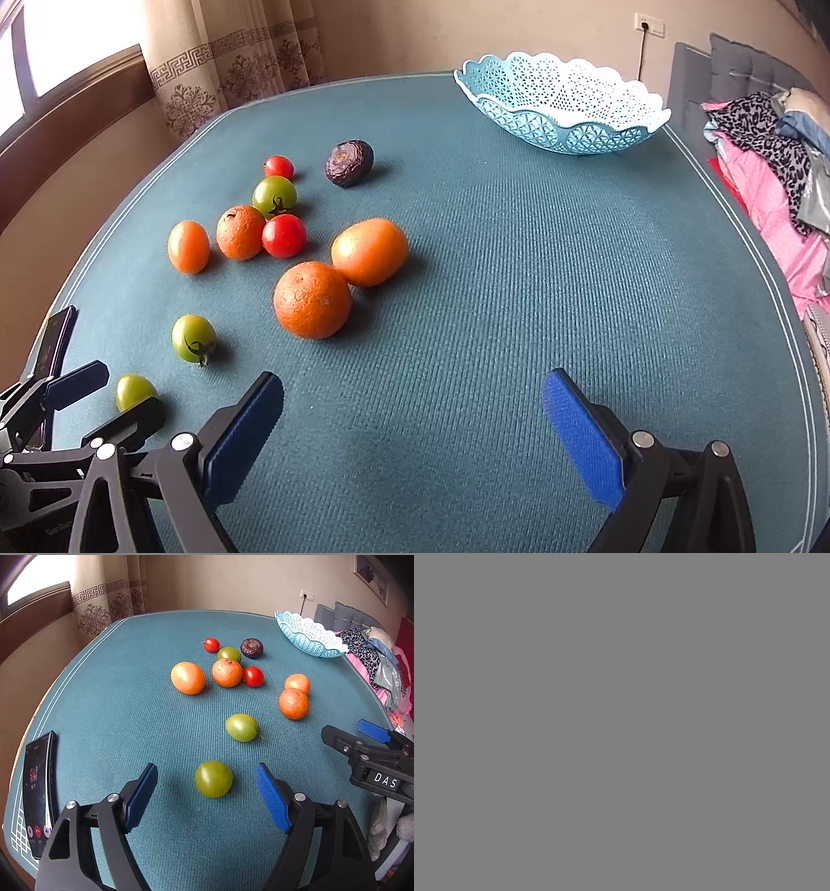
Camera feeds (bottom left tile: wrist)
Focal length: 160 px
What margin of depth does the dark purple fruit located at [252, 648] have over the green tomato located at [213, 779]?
13.2 centimeters
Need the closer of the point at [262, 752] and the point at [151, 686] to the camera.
the point at [262, 752]
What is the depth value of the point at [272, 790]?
8.2 centimeters
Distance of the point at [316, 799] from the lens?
11.9 centimeters
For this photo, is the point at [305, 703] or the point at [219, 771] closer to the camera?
the point at [219, 771]
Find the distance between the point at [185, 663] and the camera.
17.9 centimeters
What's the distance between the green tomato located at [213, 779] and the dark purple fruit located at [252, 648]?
22.9 centimeters
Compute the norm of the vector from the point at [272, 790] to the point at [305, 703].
12.4 centimeters
